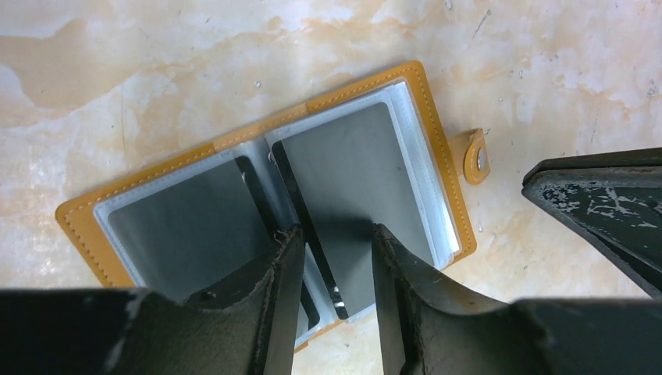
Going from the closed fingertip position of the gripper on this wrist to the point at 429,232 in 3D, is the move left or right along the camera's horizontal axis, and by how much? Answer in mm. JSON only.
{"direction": "right", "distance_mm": 48}

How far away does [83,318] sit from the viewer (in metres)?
0.032

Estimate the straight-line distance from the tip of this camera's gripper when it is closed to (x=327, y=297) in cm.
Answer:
3.3

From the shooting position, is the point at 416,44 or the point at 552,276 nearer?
the point at 416,44

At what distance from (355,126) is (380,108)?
0.049 feet

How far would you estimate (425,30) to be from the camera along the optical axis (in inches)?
6.38

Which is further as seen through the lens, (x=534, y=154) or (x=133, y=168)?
(x=534, y=154)

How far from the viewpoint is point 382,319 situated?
4.31 inches

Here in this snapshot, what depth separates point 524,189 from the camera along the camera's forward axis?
123mm

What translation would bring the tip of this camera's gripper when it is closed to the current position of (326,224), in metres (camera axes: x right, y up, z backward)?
(-0.004, 0.003, -0.001)

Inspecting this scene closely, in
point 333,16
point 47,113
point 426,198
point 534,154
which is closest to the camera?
point 47,113

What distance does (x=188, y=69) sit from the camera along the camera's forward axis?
13.1 cm

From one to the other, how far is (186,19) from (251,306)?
11.5 centimetres

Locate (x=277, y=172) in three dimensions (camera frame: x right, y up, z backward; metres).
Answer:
(-0.025, 0.007, -0.144)

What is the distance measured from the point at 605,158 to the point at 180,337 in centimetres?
13.3

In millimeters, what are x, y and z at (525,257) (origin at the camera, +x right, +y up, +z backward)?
(116, -43, -205)

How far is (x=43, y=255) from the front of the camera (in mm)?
123

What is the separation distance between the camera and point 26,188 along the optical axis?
0.390 ft

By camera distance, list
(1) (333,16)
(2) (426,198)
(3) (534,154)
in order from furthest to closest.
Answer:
1. (3) (534,154)
2. (2) (426,198)
3. (1) (333,16)

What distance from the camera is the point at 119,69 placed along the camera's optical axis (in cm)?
12.3

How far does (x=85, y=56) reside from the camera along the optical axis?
0.392 ft

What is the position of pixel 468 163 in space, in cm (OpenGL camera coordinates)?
(7.0, 1.3, -18.0)

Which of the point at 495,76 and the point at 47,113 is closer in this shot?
the point at 47,113

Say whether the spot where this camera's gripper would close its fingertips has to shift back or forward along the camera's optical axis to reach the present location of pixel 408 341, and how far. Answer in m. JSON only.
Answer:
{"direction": "back", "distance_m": 0.081}

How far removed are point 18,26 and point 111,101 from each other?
1.35 inches

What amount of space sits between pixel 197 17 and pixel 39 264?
0.110 meters

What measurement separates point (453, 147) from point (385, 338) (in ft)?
0.359
